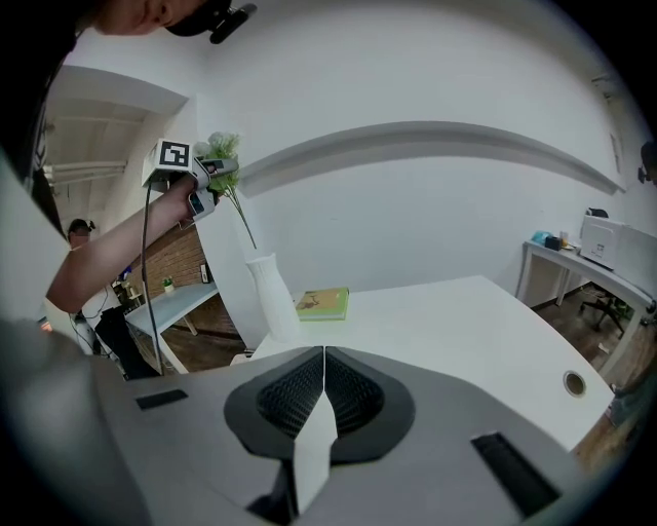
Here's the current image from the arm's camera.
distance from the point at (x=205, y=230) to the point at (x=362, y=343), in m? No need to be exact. It's about 1.19 m.
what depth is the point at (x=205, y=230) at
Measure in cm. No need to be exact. I'd estimate 92 cm.
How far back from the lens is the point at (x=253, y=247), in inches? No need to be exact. The depth is 39 in.
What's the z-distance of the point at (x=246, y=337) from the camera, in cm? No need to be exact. That's 123 cm.
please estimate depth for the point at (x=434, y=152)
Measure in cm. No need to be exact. I'd estimate 66 cm.
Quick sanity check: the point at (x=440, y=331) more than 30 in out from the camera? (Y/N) N
